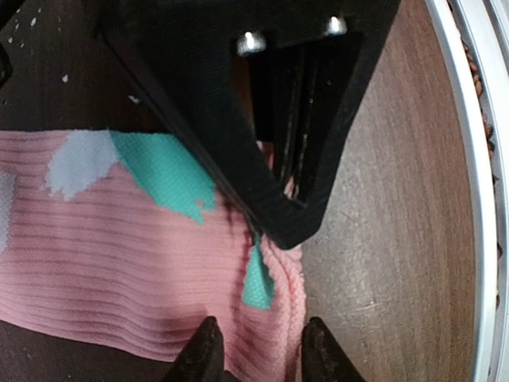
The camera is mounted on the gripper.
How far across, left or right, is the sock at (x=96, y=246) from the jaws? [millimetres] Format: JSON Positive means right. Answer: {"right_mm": -61}
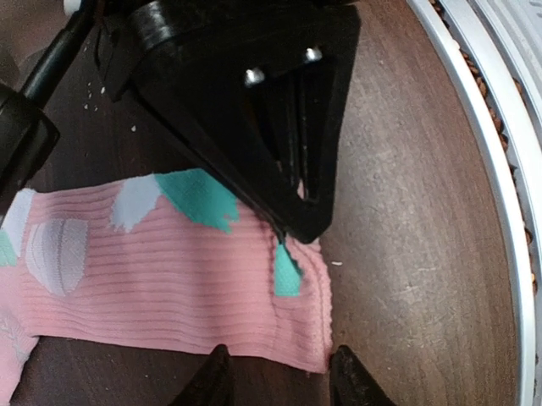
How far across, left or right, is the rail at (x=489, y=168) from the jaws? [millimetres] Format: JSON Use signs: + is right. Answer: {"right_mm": 102}
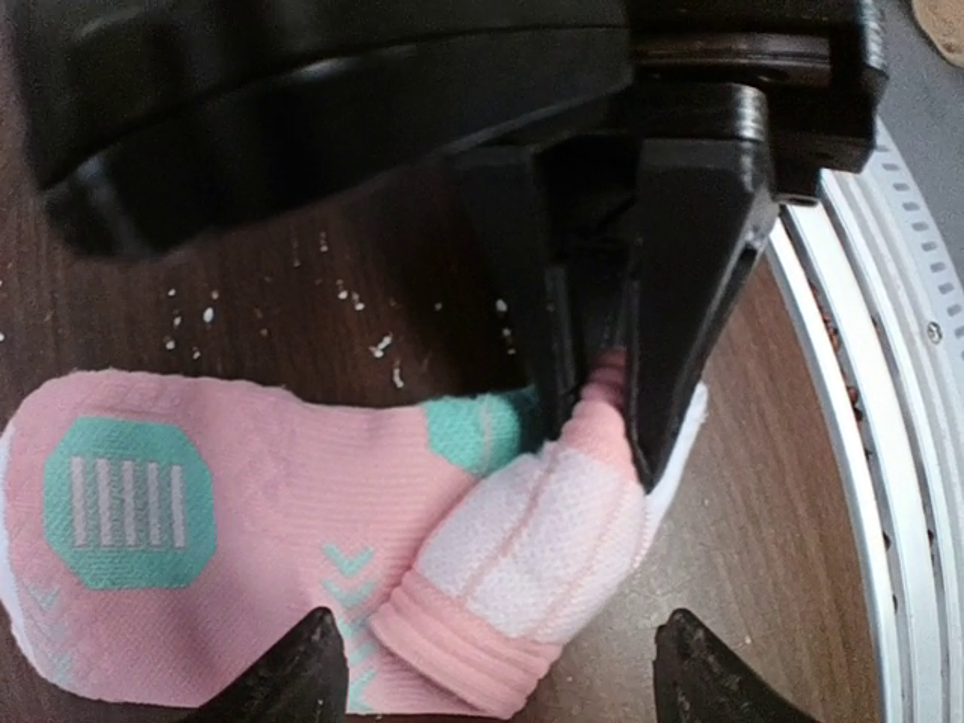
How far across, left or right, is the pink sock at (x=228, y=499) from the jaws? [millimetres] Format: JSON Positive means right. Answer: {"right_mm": -73}
